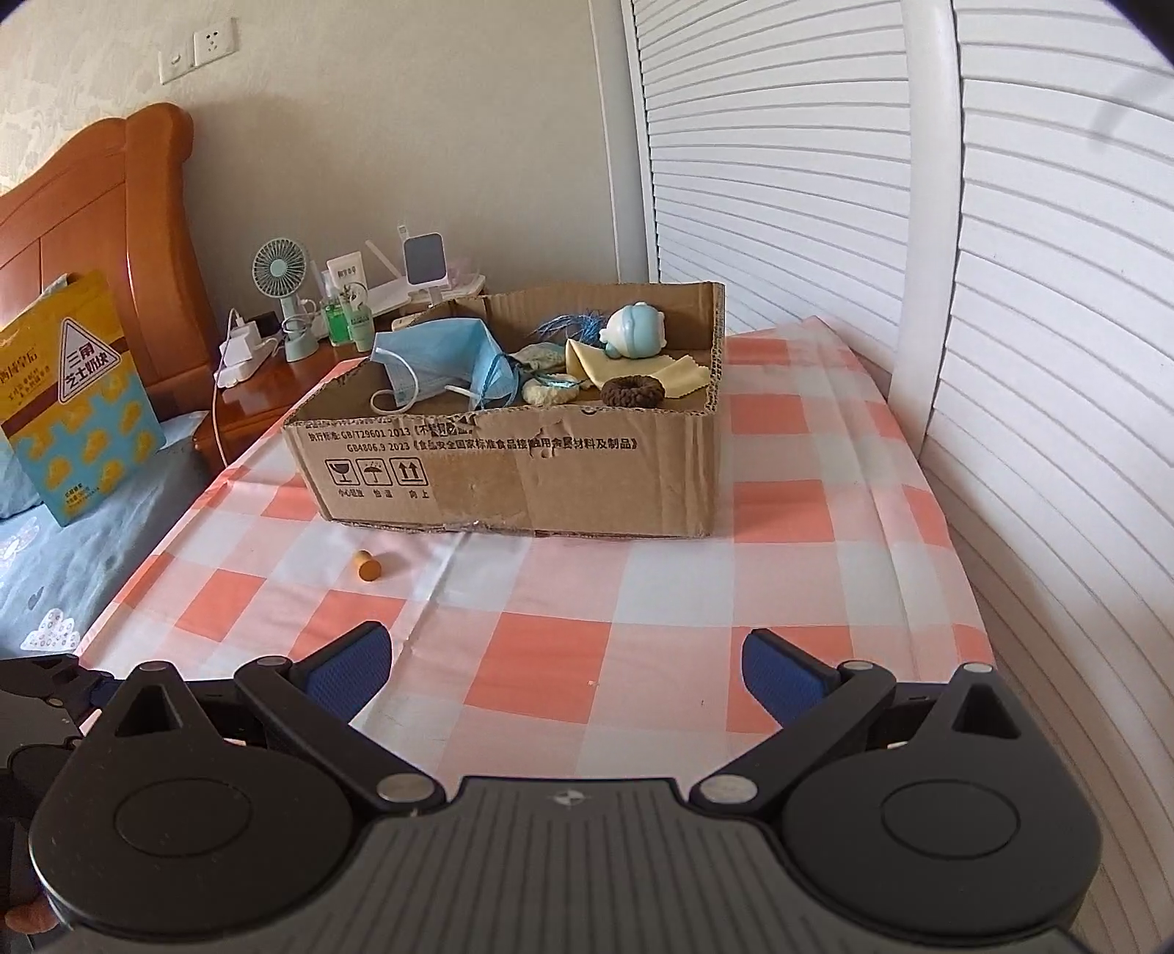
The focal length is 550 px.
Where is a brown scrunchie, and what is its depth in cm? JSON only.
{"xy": [633, 390], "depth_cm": 34.1}
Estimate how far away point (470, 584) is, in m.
0.29
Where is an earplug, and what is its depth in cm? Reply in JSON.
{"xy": [369, 566], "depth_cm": 29.6}
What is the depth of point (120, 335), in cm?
58.0
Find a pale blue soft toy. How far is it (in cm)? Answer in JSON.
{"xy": [635, 331], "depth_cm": 42.2}
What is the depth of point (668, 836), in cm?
4.8
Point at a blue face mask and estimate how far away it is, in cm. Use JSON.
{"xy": [441, 364], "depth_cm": 41.0}
